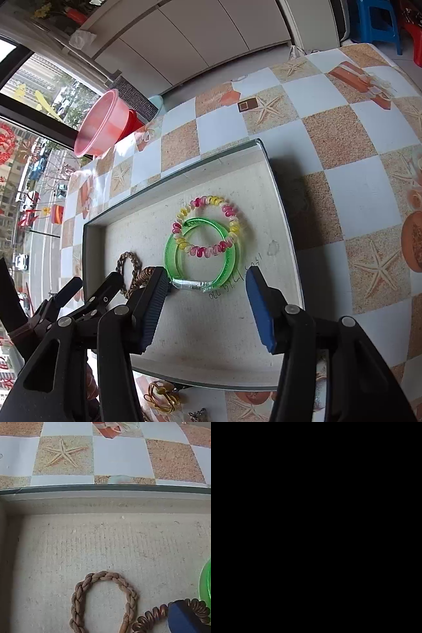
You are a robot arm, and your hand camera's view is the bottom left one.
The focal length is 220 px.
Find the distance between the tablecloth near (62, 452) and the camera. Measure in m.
Approximately 0.233 meters.

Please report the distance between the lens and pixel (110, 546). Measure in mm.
It's roughly 180 millimeters from the lens.

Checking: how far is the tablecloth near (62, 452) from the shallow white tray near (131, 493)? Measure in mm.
roughly 104 millimeters

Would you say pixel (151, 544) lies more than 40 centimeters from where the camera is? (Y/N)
N.

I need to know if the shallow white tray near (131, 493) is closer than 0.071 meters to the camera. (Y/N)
N.

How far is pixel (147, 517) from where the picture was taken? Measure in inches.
It's 7.8 inches away.

